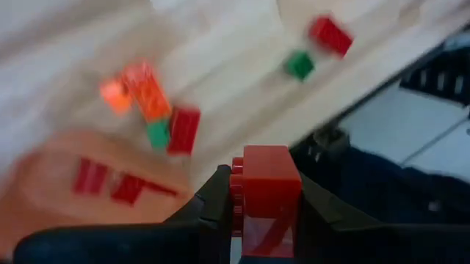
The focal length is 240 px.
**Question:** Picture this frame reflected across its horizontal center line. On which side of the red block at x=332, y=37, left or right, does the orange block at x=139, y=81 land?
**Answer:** Left.

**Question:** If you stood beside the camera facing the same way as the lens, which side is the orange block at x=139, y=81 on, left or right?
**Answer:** Left.

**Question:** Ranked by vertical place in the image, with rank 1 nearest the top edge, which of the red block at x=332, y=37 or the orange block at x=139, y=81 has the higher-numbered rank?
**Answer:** The orange block.

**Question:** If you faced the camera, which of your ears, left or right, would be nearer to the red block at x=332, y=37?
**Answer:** Left.

